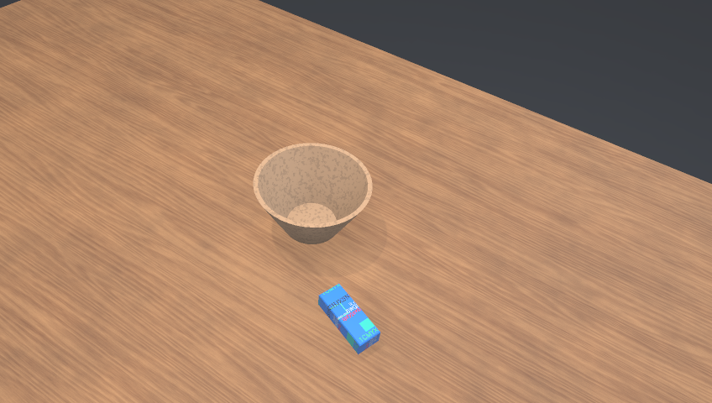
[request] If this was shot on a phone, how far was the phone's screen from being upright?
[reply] 47°
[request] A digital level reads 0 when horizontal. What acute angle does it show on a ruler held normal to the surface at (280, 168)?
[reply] 25°
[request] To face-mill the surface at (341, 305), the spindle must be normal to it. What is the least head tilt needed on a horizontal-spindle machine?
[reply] 90°
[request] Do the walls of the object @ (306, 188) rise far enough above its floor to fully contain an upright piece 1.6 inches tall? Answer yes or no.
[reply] yes
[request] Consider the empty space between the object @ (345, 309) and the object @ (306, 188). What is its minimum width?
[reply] 1.9 inches
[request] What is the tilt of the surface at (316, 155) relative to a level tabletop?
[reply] 66°
